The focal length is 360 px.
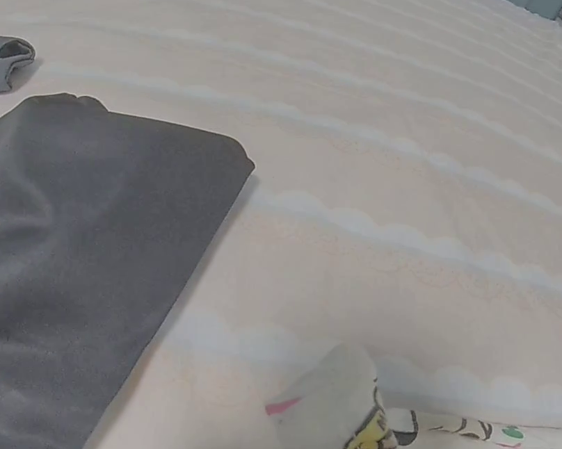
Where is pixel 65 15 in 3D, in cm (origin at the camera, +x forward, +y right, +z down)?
(31.0, -21.3, -20.2)

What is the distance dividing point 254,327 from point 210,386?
0.031 meters

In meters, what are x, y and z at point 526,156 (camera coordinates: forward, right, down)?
(0.269, 0.209, -0.065)

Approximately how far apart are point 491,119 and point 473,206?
136 mm

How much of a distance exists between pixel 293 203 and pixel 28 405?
14.8 cm

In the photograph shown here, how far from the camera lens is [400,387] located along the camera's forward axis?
0.445 feet

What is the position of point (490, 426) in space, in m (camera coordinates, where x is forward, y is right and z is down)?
(0.123, 0.088, 0.087)

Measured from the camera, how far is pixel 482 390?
0.447 feet

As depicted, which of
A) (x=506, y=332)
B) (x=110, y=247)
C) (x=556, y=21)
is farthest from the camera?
(x=556, y=21)

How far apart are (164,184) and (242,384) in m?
0.088

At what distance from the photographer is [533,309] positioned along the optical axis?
169 mm

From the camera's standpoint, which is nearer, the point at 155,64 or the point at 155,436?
the point at 155,436

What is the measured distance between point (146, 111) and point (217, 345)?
15.9cm

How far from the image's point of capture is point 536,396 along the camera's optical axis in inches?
5.32

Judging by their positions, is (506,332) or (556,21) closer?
(506,332)

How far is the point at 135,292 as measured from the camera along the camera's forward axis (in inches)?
5.43

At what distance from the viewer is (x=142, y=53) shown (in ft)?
0.896

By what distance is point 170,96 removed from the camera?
0.240 m

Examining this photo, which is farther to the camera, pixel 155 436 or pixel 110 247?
pixel 110 247

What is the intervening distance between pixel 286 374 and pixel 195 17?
331 mm

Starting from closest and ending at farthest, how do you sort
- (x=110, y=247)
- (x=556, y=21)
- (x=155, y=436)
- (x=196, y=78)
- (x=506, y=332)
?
(x=155, y=436), (x=110, y=247), (x=506, y=332), (x=196, y=78), (x=556, y=21)

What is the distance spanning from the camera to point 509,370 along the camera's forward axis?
0.473ft

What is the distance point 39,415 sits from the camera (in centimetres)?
10.4
